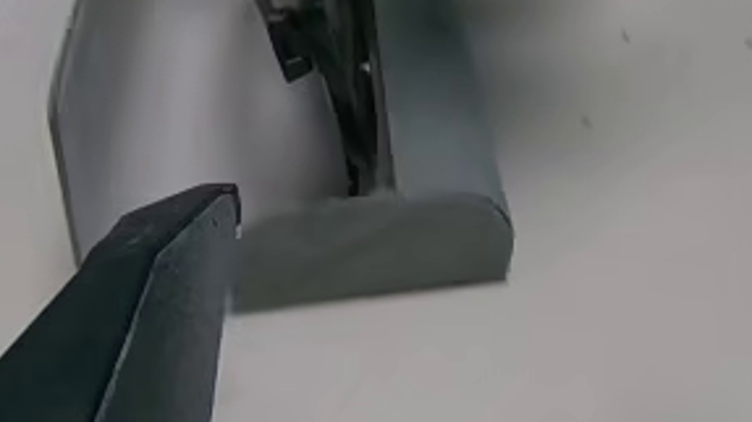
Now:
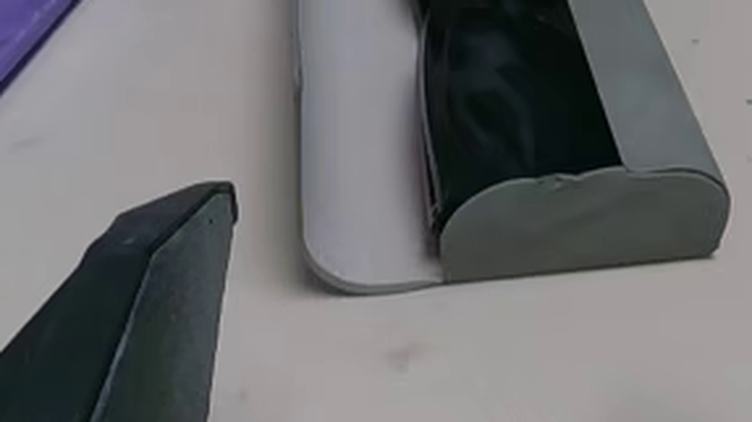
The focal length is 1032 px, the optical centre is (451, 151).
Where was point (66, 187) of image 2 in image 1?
out of view
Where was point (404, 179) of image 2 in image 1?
hidden
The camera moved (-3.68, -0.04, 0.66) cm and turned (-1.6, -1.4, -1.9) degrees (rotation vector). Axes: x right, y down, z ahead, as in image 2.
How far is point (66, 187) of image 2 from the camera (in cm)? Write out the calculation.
Same point in image 1: out of view, so can't triangulate
Depth ≈ 23.5 cm
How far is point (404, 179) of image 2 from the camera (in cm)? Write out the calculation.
Same point in image 1: hidden, so can't triangulate
Depth ≈ 22.7 cm
